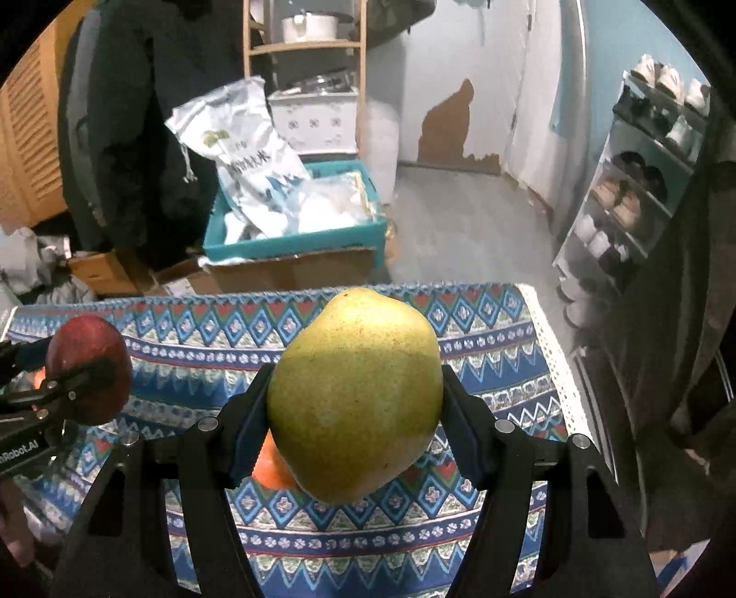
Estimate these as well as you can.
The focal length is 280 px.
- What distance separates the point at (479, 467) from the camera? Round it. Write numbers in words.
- Six centimetres
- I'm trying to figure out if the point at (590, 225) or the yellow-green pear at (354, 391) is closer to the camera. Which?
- The yellow-green pear at (354, 391)
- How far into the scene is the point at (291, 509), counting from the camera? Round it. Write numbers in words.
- Twenty-one centimetres
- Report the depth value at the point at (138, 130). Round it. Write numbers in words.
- Thirty-seven centimetres
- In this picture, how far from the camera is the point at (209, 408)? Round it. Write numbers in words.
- Twenty-seven centimetres
